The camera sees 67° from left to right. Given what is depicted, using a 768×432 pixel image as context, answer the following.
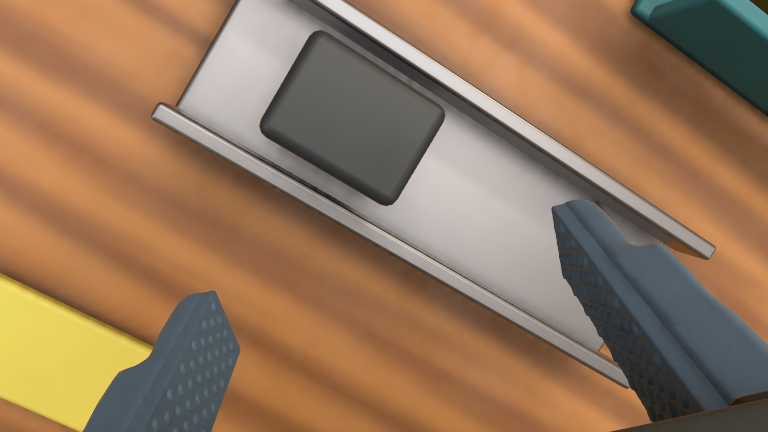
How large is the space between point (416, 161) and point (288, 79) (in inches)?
2.22

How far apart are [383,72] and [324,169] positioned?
0.042 meters

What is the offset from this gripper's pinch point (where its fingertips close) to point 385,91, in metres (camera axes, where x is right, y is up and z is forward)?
(-0.001, 0.063, 0.064)

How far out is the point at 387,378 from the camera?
296 millimetres

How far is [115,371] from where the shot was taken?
265 mm

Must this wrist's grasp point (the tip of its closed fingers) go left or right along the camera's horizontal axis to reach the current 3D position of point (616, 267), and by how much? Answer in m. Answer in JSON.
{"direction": "right", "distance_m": 0.044}

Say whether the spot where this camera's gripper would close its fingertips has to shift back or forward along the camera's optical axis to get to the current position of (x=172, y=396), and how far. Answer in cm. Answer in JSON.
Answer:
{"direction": "back", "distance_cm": 3.5}

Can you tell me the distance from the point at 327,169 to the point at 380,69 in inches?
1.66

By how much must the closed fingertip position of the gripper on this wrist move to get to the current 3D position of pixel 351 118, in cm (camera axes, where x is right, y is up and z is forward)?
(-1.3, 5.3, 6.3)

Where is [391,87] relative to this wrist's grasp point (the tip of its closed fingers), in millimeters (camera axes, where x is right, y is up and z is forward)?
(2, 65, 64)

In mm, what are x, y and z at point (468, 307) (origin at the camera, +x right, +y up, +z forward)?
(43, -47, 297)

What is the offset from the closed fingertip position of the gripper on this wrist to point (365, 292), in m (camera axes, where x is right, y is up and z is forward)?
(-0.010, -0.021, 0.136)

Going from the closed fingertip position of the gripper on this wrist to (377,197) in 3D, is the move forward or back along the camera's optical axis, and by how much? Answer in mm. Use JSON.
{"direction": "forward", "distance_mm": 70}

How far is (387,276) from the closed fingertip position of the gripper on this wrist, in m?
0.137

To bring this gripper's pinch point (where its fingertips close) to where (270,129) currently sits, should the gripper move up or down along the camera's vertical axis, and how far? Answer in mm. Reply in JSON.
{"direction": "up", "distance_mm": 48}

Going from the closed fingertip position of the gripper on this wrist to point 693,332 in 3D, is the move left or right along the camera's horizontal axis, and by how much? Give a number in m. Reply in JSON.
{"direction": "right", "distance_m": 0.046}

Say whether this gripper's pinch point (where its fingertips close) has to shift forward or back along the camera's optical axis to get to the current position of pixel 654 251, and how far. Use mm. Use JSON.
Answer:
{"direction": "back", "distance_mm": 40}

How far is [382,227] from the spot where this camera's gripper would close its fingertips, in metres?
0.098

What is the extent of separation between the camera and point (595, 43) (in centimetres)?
28.8

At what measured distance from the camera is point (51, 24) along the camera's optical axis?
248mm
